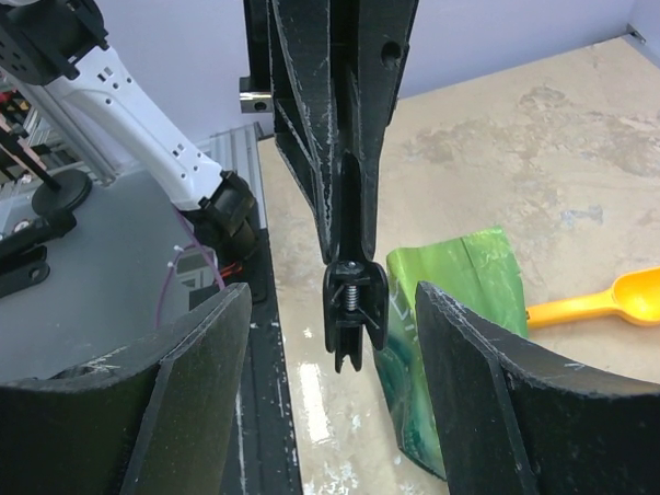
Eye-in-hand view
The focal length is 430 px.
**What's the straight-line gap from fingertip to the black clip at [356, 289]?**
~0.6 inches

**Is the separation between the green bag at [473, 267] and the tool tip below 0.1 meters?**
no

